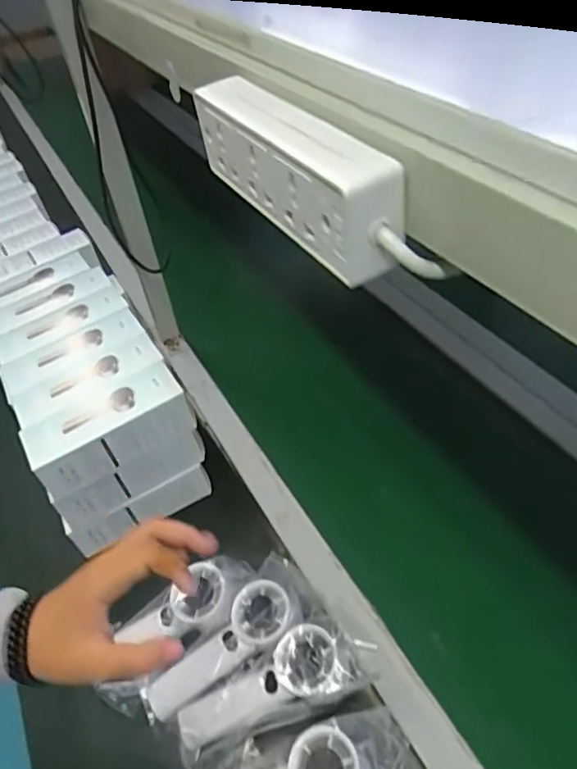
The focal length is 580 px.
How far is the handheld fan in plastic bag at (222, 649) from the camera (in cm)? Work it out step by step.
Opposite edges: (293, 573), (154, 720)
Physical size ≈ 19.0 cm
Size in the image = √((293 − 154)² + (720 − 573)²) = 202 px
Depth = focal length × physical size ÷ size in the image = 580 × 19.0 ÷ 202 = 54.6 cm
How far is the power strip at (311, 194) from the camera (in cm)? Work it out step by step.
Opposite edges: (193, 95), (393, 261)
Physical size ≈ 13.6 cm
Size in the image = √((393 − 193)² + (261 − 95)²) = 260 px
Depth = focal length × physical size ÷ size in the image = 580 × 13.6 ÷ 260 = 30.3 cm
